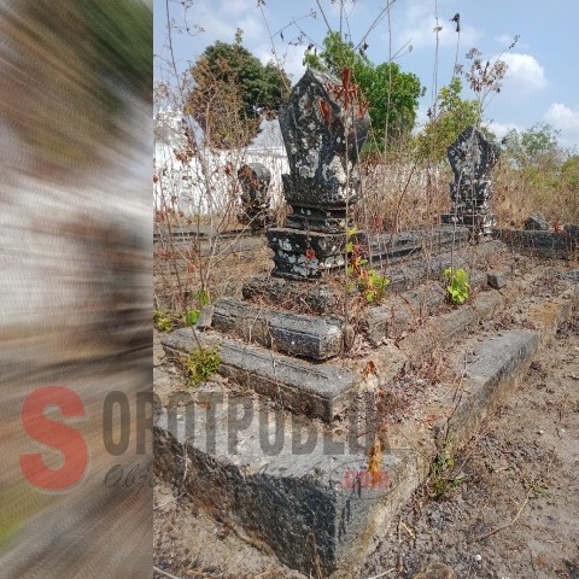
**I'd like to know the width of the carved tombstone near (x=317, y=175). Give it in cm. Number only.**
24.6

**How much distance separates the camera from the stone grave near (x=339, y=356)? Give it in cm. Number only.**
169.7

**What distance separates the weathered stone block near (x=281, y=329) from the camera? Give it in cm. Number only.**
170.6

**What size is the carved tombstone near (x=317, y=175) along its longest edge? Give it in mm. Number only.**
662

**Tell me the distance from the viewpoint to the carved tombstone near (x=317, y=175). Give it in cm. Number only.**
183.0

